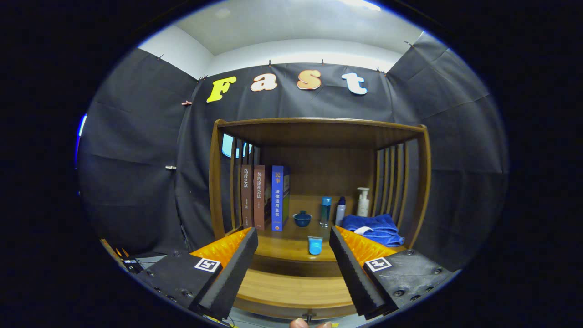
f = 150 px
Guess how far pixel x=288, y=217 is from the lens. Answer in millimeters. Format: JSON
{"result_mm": 637}
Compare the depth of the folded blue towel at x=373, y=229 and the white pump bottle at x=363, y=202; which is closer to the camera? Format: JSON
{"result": "folded blue towel"}
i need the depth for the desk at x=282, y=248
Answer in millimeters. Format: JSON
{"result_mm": 363}
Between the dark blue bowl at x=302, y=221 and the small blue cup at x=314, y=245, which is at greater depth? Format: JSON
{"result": "dark blue bowl"}
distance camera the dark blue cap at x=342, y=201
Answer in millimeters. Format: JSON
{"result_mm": 538}
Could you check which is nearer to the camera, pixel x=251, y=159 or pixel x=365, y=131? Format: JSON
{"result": "pixel x=365, y=131"}
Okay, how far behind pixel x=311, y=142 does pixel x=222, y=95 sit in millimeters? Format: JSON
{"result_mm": 526}
